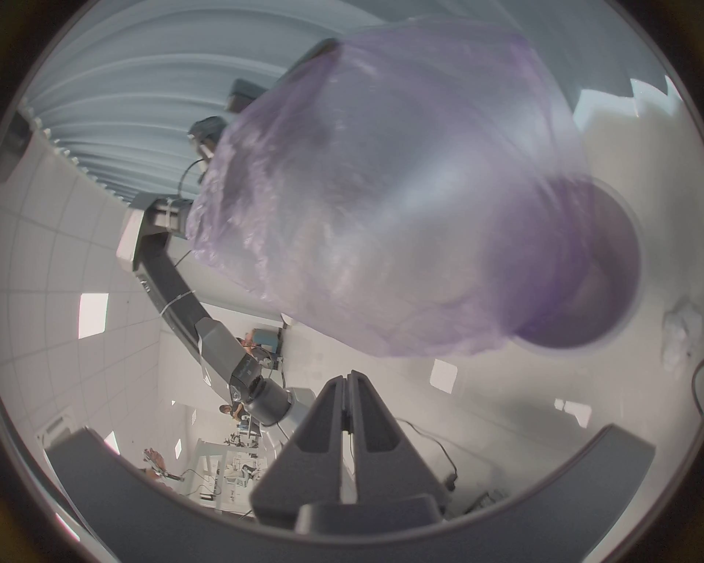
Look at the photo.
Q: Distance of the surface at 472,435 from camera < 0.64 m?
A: yep
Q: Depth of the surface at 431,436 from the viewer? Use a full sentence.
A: The surface at 431,436 appears at a camera distance of 493 mm.
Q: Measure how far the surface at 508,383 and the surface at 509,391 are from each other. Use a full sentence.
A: The Euclidean distance from the surface at 508,383 to the surface at 509,391 measures 21 mm.
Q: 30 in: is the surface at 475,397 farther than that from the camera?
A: nope
